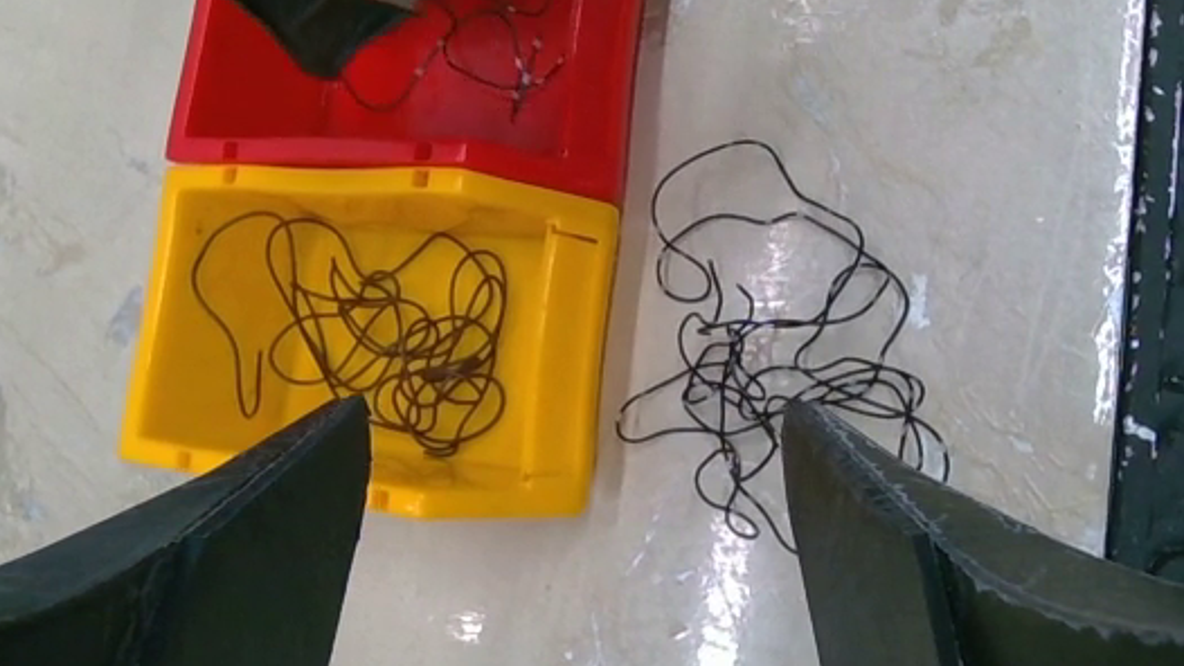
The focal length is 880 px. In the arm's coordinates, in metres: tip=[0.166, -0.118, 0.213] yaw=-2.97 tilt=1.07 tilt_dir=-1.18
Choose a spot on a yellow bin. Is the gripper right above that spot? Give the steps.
Yellow bin: at (226, 376)
Spot straight below the gripper: (792, 432)
Gap right in the image ≈ -0.229 m
Gap up in the image ≈ 0.024 m
Image right, in the arm's axes = (cos(yaw), sin(yaw)) = (cos(-2.97), sin(-2.97)) = (-0.985, -0.171)
Image up, in the arm's axes = (-sin(yaw), cos(yaw)) = (0.171, -0.985)
Move = gap right · image right + gap up · image up = -0.229 · (-0.985, -0.171) + 0.024 · (0.171, -0.985) = (0.230, 0.016) m
Target = tip + move = (0.166, -0.118) + (0.230, 0.016) = (0.396, -0.102) m
Distance to move = √(0.230² + 0.016²) = 0.231 m
Lined up (within 0.02 m)? 0.231 ≥ 0.02, so no
